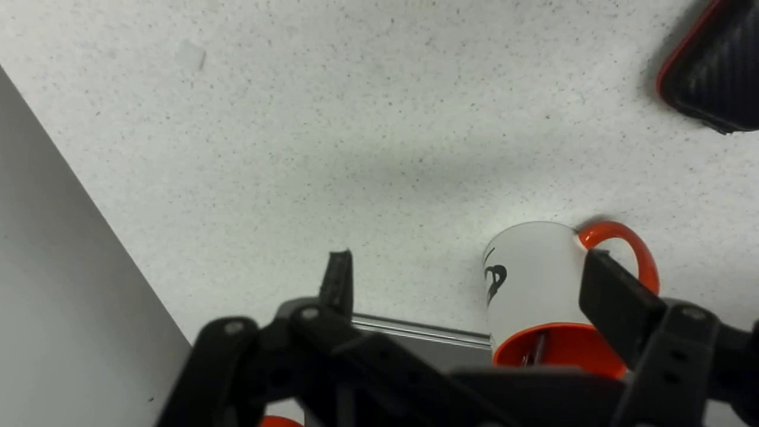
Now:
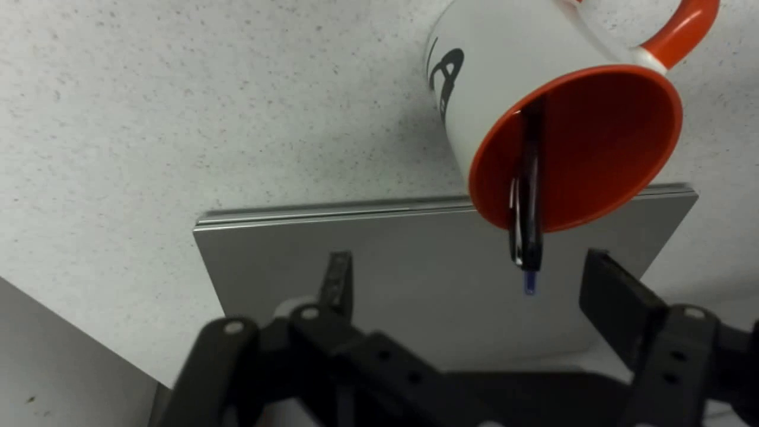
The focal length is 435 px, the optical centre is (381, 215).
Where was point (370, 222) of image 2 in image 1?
[425, 341]
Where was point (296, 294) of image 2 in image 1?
hidden
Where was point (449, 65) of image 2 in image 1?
[497, 274]
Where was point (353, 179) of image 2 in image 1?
[420, 309]
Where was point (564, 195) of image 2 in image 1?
hidden
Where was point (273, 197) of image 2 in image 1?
[361, 308]
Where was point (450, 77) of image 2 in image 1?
[496, 284]
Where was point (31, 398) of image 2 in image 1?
[149, 399]
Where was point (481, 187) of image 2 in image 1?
[500, 360]
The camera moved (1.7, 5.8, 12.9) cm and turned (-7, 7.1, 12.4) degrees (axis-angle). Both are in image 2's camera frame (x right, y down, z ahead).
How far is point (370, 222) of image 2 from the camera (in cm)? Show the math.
Same point in image 1: (425, 341)
Lens distortion: small
Without the rotation = (425, 341) rotated by (7, -7.1, -12.4) degrees = (390, 279)
Parallax in y = 279 − 222 = 57 px
Pixels from centre = 279 − 215 = 64 px
Depth = (focal length × move down − pixels from centre × move ahead) ÷ parallax = (435 × 5.8 − 64 × 12.9) ÷ 57 = (2523 − 825.6) ÷ 57 = 1697.4 ÷ 57 = 29.8 cm
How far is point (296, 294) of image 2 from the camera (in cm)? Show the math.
Same point in image 1: hidden, so can't triangulate
Depth ≈ 34.4 cm
